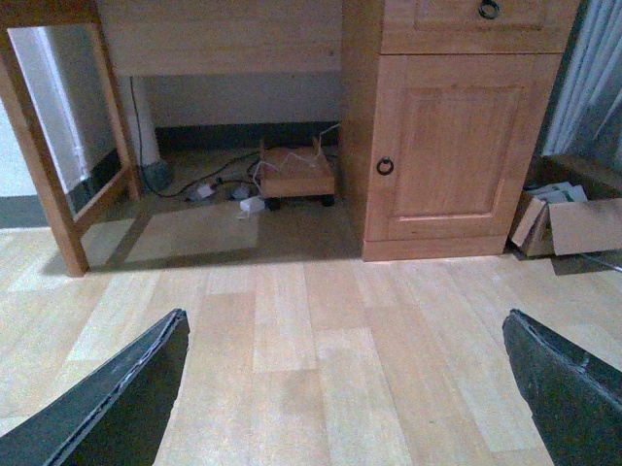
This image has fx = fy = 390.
<question>Seen from the camera, which is farther off, the spot at pixel (x=81, y=165) or the spot at pixel (x=48, y=164)?</question>
<answer>the spot at pixel (x=81, y=165)</answer>
<question>Seen from the camera, which is farther off, the spot at pixel (x=353, y=219) or the cupboard door at (x=448, y=146)?</question>
<answer>the spot at pixel (x=353, y=219)</answer>
<question>Seen from the camera, which is farther off, the spot at pixel (x=216, y=261) or the spot at pixel (x=255, y=395)?</question>
<answer>the spot at pixel (x=216, y=261)</answer>
<question>How far from the camera would you say the spot at pixel (x=216, y=274) is?</question>
<answer>about 1.050 m</answer>
